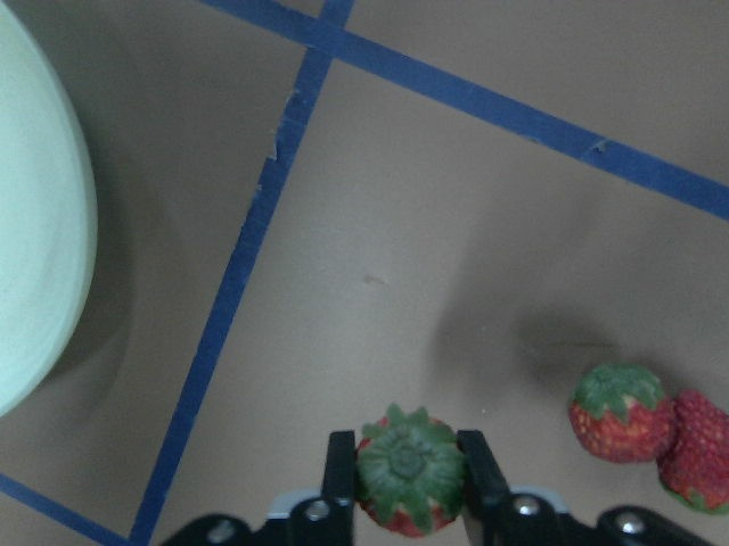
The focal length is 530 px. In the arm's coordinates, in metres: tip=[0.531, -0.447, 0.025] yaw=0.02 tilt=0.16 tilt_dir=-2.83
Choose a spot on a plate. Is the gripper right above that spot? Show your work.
Plate: at (47, 181)
Spot straight below the gripper: (406, 464)
Error right in the picture ≈ -0.135 m
Error up in the picture ≈ 0.090 m
Picture right, in the arm's axes = (cos(yaw), sin(yaw)) = (cos(0.02), sin(0.02)) = (1.000, 0.020)
Picture up, in the arm's axes = (-sin(yaw), cos(yaw)) = (-0.020, 1.000)
Move = error right × picture right + error up × picture up = -0.135 × (1.000, 0.020) + 0.090 × (-0.020, 1.000) = (-0.137, 0.087) m
New position = tip + move = (0.531, -0.447) + (-0.137, 0.087) = (0.394, -0.360) m
Distance to move = √((-0.137)² + 0.087²) = 0.162 m
Lined up (within 0.02 m)? 0.162 ≥ 0.02, so no
